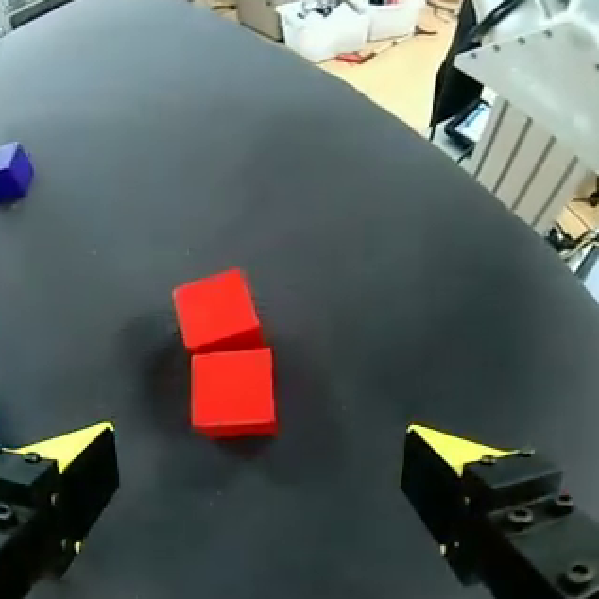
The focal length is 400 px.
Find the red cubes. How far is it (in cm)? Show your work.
Position in the image: (223, 361)
Endpoints: (191, 394), (273, 390)
Size in pixels = √((273 - 191)² + (394 - 390)²) = 82 px
Physical size ≈ 3.1 cm
Distance from the camera = focal length × physical size / size in pixels = 400 × 3.1 / 82 = 15.1 cm
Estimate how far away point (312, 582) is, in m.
0.133
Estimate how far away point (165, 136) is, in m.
0.274
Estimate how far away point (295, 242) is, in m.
0.219
